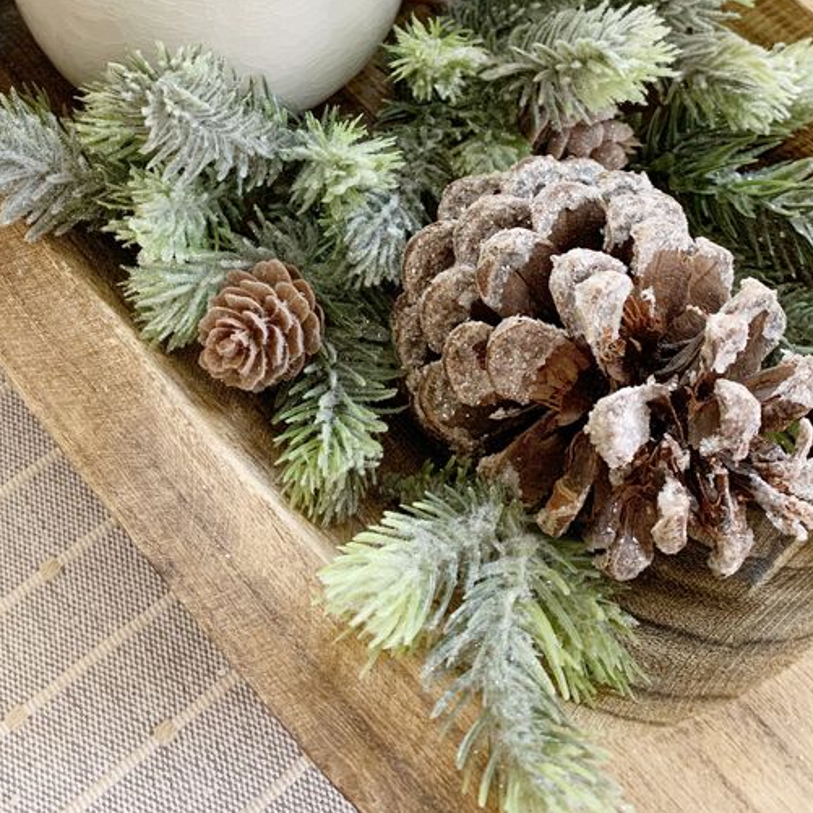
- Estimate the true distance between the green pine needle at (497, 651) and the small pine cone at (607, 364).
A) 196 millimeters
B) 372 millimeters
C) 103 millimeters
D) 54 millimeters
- D)
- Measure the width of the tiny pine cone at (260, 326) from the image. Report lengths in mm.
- 26 millimeters
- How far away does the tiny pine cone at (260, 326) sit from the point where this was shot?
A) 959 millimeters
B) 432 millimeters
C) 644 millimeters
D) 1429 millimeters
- B)
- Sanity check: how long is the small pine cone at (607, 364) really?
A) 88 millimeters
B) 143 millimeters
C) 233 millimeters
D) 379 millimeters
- A)
